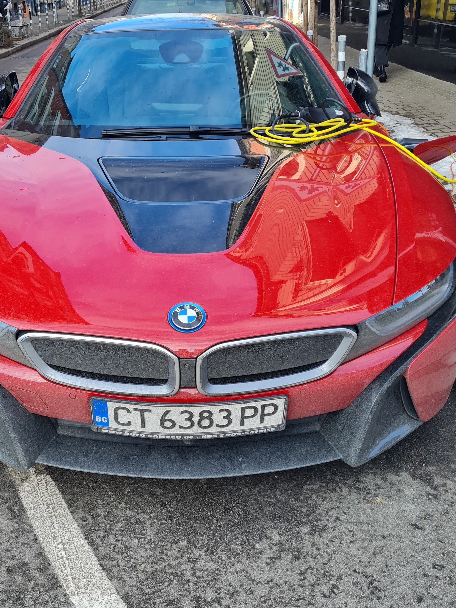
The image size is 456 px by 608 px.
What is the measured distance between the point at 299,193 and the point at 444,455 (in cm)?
111

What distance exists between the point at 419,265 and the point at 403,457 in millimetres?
761

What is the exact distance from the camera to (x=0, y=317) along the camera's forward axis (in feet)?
6.87

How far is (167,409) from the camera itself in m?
2.04

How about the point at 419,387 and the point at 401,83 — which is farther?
the point at 401,83

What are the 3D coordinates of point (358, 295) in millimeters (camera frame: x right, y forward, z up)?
(397, 2135, 29)

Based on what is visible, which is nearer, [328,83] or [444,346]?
[444,346]

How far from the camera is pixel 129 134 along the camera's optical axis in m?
3.03

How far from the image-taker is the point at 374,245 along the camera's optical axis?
89.5 inches

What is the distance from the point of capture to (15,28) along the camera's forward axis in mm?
24694

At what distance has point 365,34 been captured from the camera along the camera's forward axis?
14222 millimetres

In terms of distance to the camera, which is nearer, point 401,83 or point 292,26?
point 292,26

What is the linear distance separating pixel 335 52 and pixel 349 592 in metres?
10.7

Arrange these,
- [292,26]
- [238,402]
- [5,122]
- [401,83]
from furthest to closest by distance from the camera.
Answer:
[401,83]
[292,26]
[5,122]
[238,402]

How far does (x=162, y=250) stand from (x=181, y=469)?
67cm

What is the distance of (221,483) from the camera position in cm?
246

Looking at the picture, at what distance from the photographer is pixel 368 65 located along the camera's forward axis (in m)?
7.68

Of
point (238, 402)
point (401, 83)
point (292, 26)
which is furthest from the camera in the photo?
point (401, 83)

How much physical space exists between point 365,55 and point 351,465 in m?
7.34

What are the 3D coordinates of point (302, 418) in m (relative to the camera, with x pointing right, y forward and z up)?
(0.23, 2.20, -0.35)

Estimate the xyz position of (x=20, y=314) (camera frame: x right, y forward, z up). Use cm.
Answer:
(-63, 207, -3)

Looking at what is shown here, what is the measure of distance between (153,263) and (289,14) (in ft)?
78.4

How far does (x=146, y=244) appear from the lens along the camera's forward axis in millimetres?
2198
